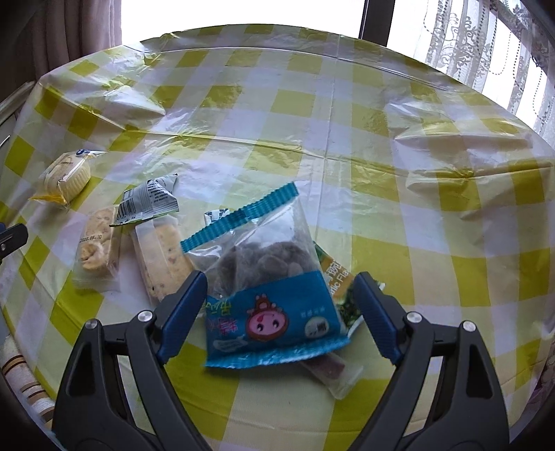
In this image, the depth of the green packet at (338,281) is roughly 124 millimeters.
In this image, the depth of the point at (308,351) is roughly 90 millimeters.
Looking through the camera, the point at (293,329) is about 94 millimeters away.
The distance from the camera to the point at (315,116) is 262 millimeters.
When the point at (198,118) and the point at (361,229) are compared by distance to the camera, the closer is the point at (361,229).
In camera coordinates, the point at (369,130) has a depth of 254 millimeters.
